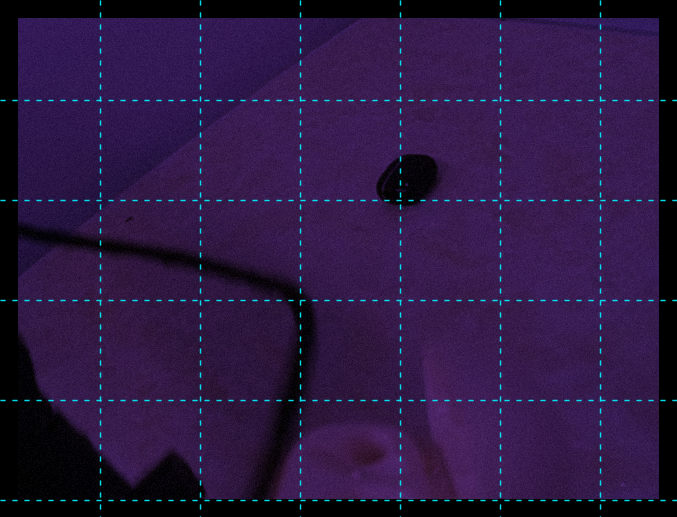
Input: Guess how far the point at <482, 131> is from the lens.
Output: 54.9 centimetres
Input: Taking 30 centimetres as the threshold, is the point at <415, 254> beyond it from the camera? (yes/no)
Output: yes
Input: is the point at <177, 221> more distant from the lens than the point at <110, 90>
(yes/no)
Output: no
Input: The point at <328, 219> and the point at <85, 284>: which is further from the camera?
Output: the point at <85, 284>
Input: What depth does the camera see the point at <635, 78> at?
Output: 51.3 centimetres
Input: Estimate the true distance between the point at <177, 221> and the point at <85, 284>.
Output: 12.6 centimetres
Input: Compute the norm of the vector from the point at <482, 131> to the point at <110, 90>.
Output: 51.6 centimetres
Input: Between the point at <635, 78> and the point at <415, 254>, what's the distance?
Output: 26.6 centimetres
